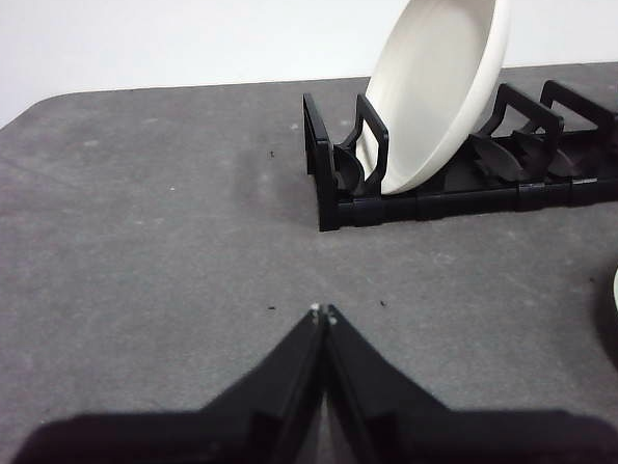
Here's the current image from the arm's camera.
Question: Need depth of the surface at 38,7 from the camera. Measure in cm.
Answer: roughly 67.9cm

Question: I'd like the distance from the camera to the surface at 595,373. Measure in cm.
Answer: roughly 25.5cm

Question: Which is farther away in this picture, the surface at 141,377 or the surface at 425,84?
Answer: the surface at 425,84

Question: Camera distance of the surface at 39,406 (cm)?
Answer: roughly 25.6cm

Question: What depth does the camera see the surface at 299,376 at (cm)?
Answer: roughly 9.1cm

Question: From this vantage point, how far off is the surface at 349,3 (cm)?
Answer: roughly 70.0cm

